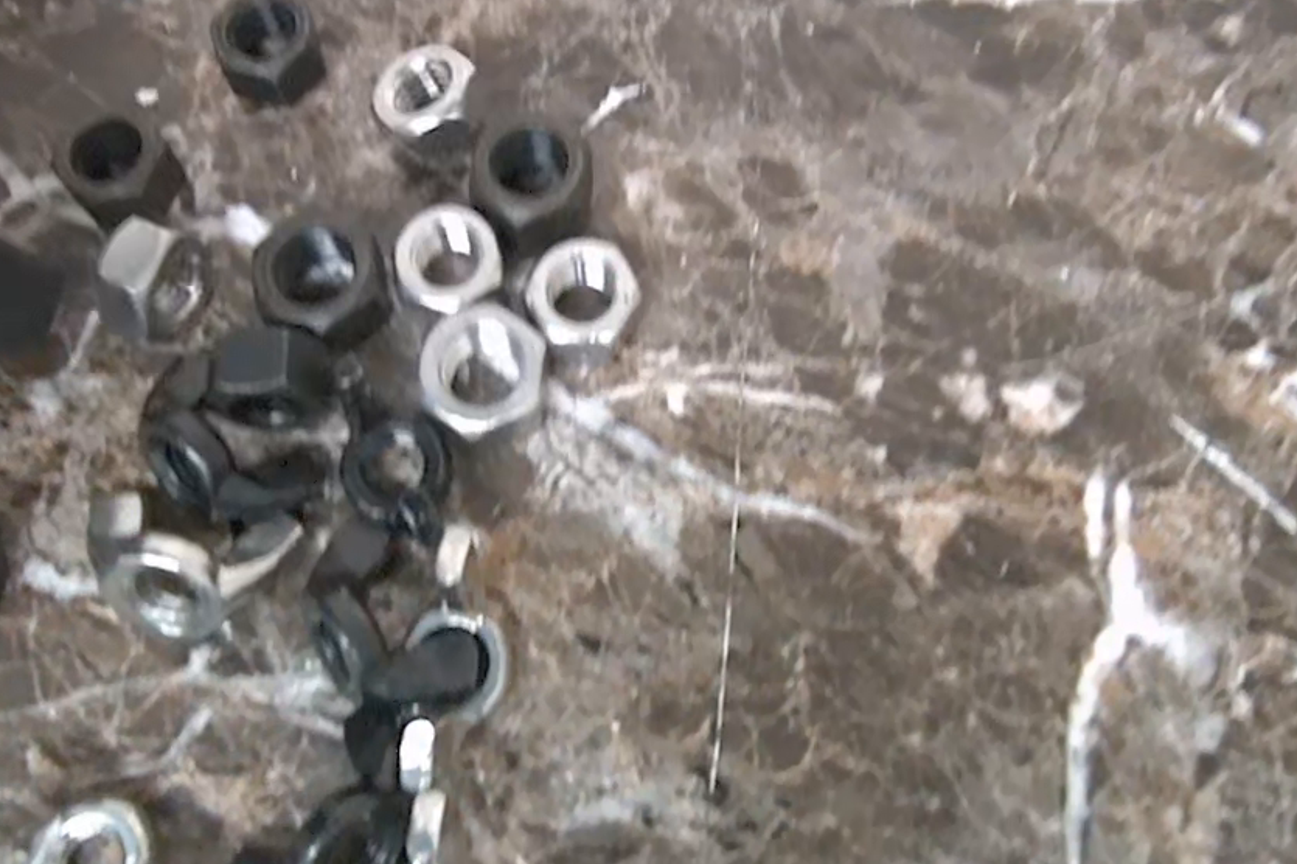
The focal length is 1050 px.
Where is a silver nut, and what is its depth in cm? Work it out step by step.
Position in the image: (486, 348)
Endpoints: (483, 305), (483, 440)
Apparent size = 440 - 305 = 135 px
Physical size ~ 2.6 cm
Depth = focal length * physical size / apparent size = 1050 * 2.6 / 135 = 20.2 cm
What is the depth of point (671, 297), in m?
0.218
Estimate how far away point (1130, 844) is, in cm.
18.5
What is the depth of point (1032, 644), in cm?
19.6
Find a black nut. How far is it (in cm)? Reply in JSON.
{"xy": [269, 56], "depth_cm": 22.0}
